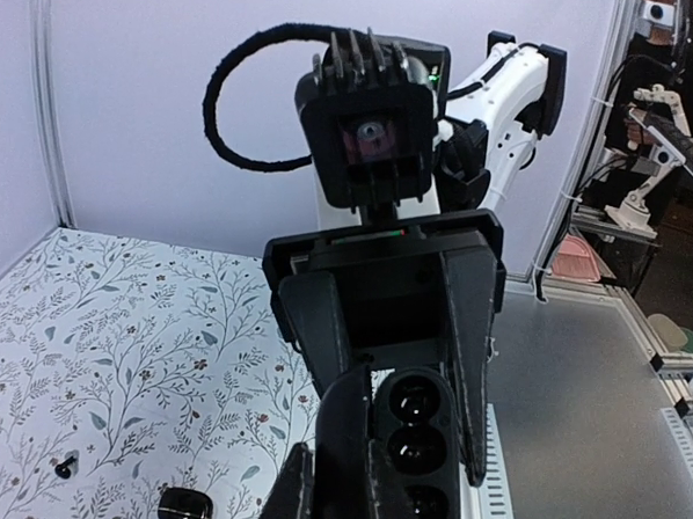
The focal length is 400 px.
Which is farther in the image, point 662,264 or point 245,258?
point 662,264

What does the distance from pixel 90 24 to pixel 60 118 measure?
0.681 feet

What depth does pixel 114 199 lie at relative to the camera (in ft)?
2.357

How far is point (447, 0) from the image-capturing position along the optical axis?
0.498 meters

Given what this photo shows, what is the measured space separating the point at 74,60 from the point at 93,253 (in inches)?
14.85

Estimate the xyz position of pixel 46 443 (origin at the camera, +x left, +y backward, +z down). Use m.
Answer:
(0.342, -0.329, 0.213)

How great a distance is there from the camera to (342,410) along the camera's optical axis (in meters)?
0.097

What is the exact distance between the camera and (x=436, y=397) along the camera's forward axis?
0.354 feet

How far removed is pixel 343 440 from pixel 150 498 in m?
0.365

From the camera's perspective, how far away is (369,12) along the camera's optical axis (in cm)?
51.9

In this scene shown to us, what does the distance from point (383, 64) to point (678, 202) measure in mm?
4767

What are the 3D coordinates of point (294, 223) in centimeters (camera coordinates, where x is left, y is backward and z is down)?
(9.5, -72.1, -6.7)

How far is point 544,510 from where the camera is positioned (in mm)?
353

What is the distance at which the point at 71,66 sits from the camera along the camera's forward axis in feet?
1.863

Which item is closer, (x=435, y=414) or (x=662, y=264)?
(x=435, y=414)

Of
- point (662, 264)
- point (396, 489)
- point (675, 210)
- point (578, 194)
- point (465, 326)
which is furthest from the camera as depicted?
point (675, 210)

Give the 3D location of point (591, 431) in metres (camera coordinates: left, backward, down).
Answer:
(-0.348, -0.450, 0.243)

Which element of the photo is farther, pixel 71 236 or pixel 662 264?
pixel 662 264

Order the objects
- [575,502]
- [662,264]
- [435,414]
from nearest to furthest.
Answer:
[435,414] → [575,502] → [662,264]

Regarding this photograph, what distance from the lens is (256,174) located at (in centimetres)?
67.5

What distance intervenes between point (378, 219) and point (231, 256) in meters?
0.557

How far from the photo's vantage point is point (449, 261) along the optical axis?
14.2cm

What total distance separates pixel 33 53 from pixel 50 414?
2.141 feet
